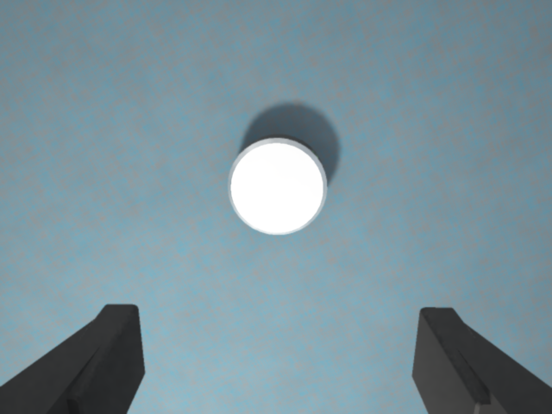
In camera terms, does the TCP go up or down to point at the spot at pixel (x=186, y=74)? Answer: Go up to aim at the spot at pixel (x=186, y=74).
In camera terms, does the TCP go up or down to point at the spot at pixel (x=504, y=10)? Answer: Go up to aim at the spot at pixel (x=504, y=10).
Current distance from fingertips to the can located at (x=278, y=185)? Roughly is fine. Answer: About 0.25 m straight-line.
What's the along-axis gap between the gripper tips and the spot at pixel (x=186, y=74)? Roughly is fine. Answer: About 0.29 m.
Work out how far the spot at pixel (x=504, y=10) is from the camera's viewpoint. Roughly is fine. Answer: Estimated at 0.34 m.
